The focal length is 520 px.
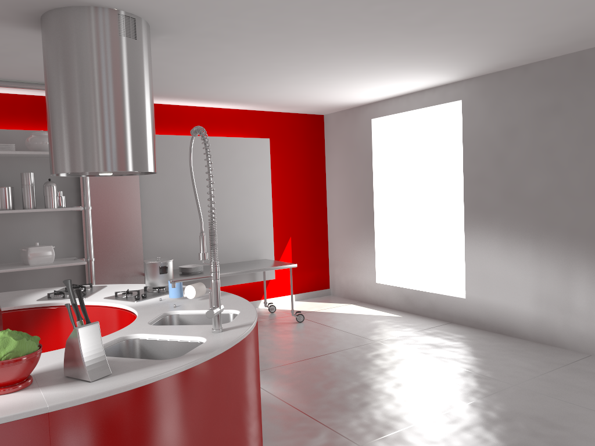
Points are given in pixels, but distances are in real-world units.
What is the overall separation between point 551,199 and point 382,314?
2.39 metres

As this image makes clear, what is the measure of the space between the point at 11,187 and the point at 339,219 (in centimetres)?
410

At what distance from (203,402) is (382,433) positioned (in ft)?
5.31

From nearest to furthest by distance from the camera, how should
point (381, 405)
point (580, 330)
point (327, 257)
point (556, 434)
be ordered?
point (556, 434)
point (381, 405)
point (580, 330)
point (327, 257)

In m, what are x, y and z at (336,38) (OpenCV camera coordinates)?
(0.29, -1.35, 3.76)

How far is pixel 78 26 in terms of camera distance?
296 cm

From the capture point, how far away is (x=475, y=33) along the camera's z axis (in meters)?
3.77

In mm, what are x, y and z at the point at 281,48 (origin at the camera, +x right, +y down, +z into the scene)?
(-123, -1342, 3961)

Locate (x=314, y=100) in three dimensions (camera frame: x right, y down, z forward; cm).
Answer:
(20, -147, 618)

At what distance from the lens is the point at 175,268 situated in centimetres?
589

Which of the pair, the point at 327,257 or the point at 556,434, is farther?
the point at 327,257

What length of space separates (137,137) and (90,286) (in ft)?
3.71

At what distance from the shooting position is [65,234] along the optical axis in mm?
5240

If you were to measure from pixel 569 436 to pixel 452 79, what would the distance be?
11.8ft

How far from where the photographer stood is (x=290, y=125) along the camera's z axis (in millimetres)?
7068

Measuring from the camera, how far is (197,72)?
4607 mm

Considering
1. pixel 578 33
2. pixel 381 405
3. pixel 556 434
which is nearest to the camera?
pixel 556 434

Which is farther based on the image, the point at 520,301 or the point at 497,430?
the point at 520,301

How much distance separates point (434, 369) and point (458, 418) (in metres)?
0.92

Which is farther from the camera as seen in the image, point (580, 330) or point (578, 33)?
point (580, 330)

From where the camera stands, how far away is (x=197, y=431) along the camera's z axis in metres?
1.90

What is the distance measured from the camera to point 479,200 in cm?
528

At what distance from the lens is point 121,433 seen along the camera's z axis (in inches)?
65.0
